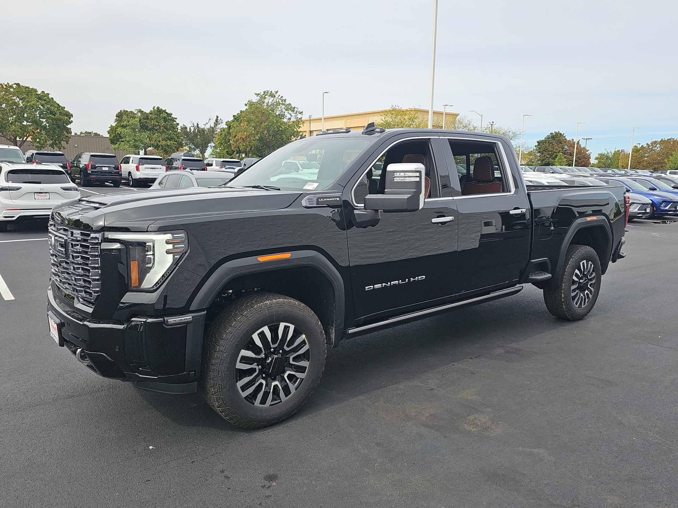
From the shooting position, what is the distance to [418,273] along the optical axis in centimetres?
438

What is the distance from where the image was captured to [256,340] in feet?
11.3

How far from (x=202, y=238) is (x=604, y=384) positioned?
3402 millimetres

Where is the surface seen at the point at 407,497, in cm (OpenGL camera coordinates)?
(36, -129, -287)

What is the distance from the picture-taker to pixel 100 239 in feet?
10.3

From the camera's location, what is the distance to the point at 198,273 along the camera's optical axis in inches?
126

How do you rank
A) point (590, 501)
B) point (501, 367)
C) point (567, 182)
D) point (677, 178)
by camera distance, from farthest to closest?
point (677, 178) → point (567, 182) → point (501, 367) → point (590, 501)

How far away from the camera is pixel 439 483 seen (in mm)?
2996

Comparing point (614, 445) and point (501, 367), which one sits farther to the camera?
point (501, 367)

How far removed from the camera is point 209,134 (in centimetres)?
7250

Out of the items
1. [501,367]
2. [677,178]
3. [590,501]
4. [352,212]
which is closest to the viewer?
[590,501]

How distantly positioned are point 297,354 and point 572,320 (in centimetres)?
389

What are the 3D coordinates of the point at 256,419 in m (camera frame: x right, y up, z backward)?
(-0.54, -1.08, -3.54)

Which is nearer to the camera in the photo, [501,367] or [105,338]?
[105,338]

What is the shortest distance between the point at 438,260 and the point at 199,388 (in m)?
2.14

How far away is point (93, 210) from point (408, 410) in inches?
99.2

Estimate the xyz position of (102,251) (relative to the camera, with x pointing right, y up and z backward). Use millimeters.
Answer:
(-1367, 17, -3129)

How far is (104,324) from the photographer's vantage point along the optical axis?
3.17 m

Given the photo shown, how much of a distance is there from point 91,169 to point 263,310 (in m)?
28.8

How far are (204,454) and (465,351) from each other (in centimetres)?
278

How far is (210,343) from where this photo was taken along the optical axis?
3.38m

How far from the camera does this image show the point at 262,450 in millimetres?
3355

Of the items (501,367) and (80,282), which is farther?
(501,367)
